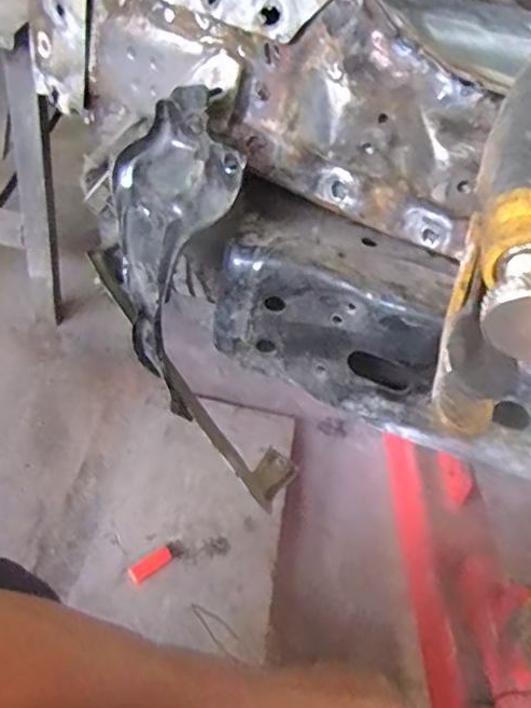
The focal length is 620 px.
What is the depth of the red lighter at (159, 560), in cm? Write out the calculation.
Edge pixels: (129, 579), (181, 543)
True size ~ 9.7 cm
Size in the image = sqrt((181 - 129)**2 + (579 - 543)**2) = 63 px
Depth = focal length * true size / size in the image = 620 * 9.7 / 63 = 95.5 cm
